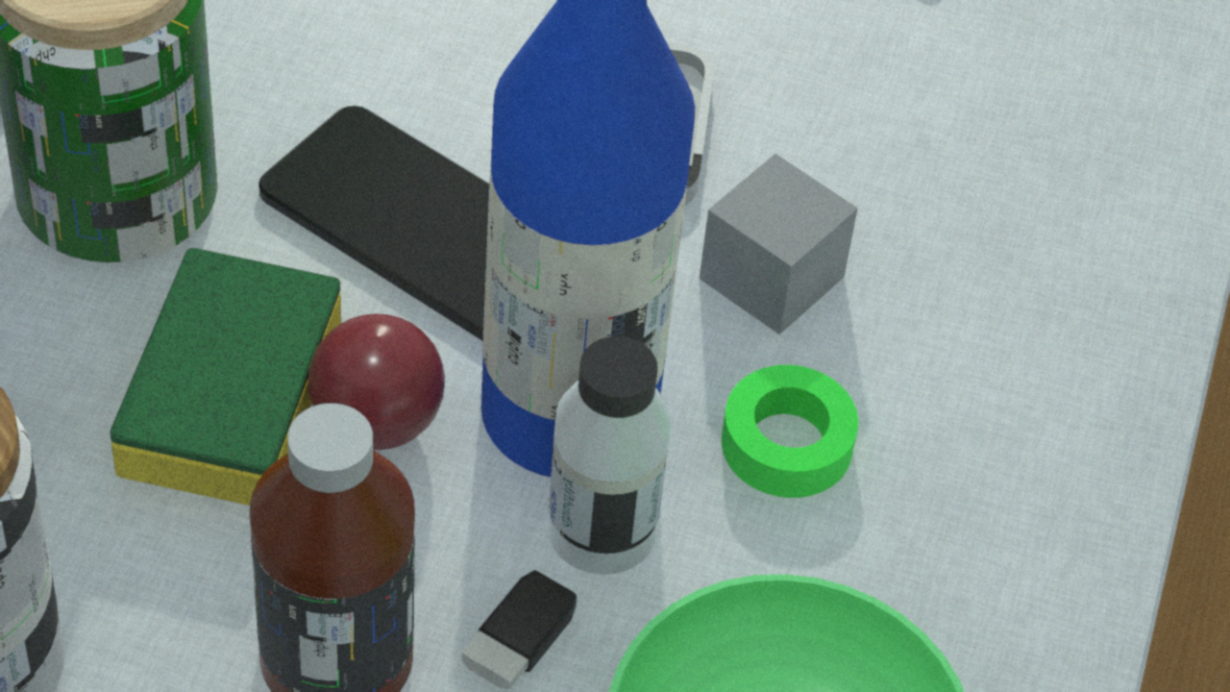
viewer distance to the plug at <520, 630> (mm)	1089
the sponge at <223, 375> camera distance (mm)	1137
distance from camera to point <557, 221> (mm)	1028
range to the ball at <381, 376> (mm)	1115
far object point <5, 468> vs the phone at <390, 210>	phone at <390, 210>
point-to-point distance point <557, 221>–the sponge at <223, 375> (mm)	187
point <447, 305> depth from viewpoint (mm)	1197
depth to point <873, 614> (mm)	1080
